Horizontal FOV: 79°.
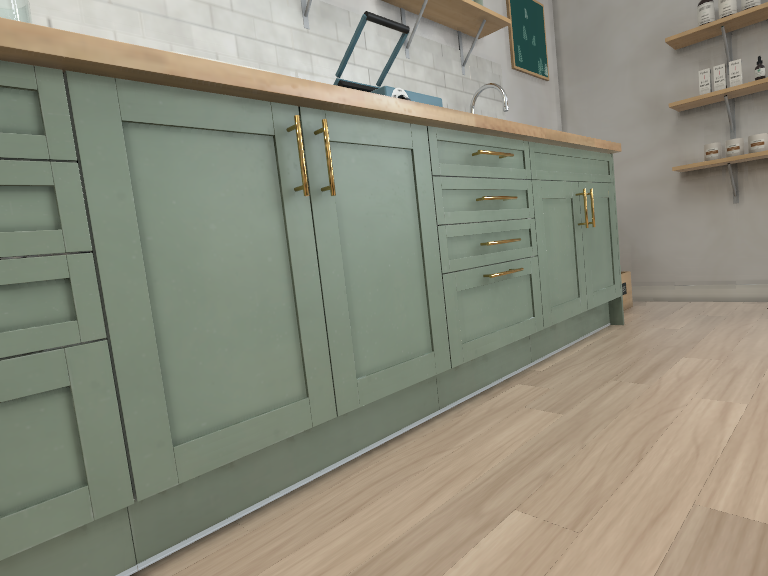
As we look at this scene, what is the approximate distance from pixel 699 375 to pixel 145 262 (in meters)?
1.66

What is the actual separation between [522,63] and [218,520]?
2.88 m

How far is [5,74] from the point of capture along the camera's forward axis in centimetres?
67.9

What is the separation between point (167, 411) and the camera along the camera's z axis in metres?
0.84

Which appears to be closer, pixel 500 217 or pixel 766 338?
pixel 500 217

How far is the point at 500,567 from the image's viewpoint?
75.4 cm

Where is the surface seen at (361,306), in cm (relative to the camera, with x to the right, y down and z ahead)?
(-5.6, 4.6, 116.1)

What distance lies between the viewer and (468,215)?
4.814ft

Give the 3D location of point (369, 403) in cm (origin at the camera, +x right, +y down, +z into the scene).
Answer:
(-3.9, 31.1, 125.1)

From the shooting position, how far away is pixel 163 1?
4.548 feet

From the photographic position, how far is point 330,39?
182.1 cm

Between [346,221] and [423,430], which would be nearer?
[346,221]

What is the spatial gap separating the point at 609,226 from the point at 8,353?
2353mm

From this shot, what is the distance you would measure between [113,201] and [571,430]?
1171 mm

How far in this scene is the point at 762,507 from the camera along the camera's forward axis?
83.0 centimetres

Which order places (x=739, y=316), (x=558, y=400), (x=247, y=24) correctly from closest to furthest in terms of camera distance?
(x=558, y=400)
(x=247, y=24)
(x=739, y=316)

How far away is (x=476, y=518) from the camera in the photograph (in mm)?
893

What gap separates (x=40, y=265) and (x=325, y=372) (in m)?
0.58

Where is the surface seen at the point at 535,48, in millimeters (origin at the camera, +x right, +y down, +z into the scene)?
(958, -1514, 2942)

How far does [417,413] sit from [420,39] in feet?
5.72

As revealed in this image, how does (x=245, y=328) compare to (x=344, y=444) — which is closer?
(x=245, y=328)

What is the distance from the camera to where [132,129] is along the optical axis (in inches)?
31.61

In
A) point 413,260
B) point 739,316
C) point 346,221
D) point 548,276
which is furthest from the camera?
point 739,316
